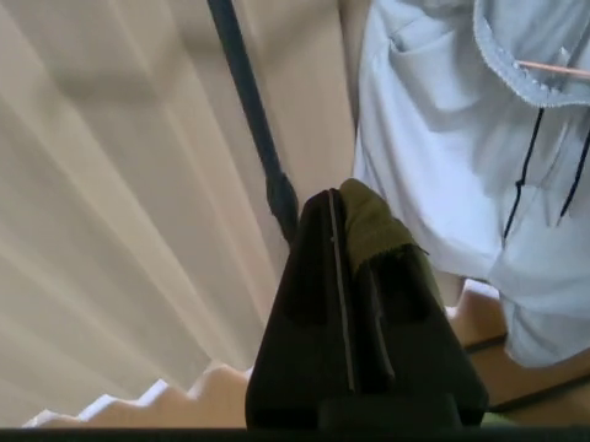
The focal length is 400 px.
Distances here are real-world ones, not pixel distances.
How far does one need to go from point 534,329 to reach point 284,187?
1.930 ft

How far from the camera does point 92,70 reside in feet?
1.929

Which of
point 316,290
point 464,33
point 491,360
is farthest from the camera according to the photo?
point 491,360

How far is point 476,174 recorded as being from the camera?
586mm

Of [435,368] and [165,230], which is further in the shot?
[165,230]

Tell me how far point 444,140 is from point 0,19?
2.007ft

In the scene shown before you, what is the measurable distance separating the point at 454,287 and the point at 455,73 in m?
0.819

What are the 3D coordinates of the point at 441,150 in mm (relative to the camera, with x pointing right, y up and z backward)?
(226, 109, -603)

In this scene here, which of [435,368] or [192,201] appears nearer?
[435,368]

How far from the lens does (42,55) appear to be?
547 mm

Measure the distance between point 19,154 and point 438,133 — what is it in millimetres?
675

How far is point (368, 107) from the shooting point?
61.1 centimetres

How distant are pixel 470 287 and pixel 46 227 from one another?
3.798 ft

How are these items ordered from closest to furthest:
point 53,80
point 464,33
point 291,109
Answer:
point 464,33 → point 53,80 → point 291,109

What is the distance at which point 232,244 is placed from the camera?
0.948m

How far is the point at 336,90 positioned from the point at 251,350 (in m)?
0.863

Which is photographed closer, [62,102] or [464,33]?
[464,33]

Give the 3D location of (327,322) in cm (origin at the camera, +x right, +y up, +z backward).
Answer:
(0.8, -2.3, -9.0)

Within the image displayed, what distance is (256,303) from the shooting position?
3.719 feet

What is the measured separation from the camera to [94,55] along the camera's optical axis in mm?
579

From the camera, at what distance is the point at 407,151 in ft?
2.002

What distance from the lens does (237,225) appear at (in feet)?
2.848

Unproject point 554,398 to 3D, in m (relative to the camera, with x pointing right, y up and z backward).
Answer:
(0.673, -0.460, -1.002)
